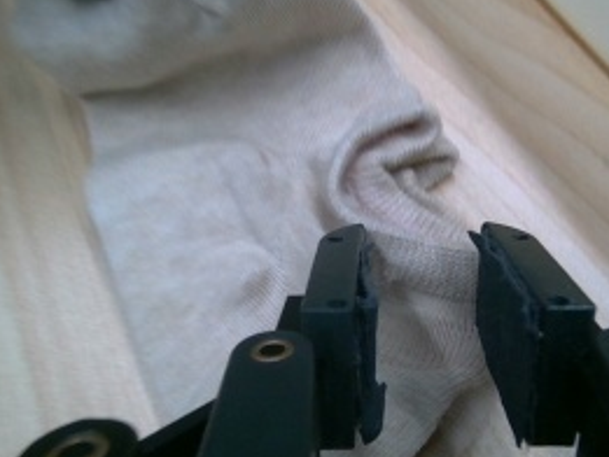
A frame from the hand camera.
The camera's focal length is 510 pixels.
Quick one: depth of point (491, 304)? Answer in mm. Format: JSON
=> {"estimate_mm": 83}
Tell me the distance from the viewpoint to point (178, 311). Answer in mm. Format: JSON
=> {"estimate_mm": 107}
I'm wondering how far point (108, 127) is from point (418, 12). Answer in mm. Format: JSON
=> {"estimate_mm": 101}
